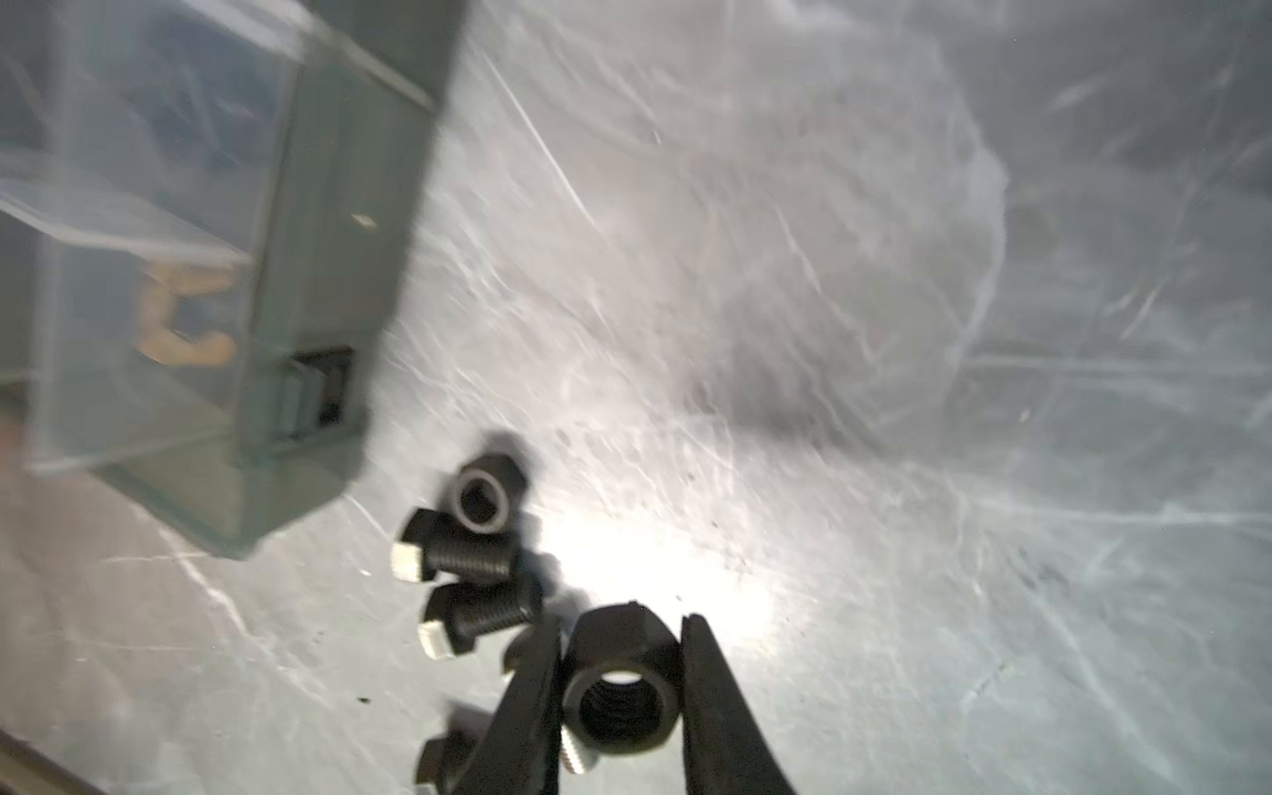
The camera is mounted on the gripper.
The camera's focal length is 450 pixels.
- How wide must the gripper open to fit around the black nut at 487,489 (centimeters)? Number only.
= 2.4
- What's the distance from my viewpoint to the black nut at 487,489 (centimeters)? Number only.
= 16.6
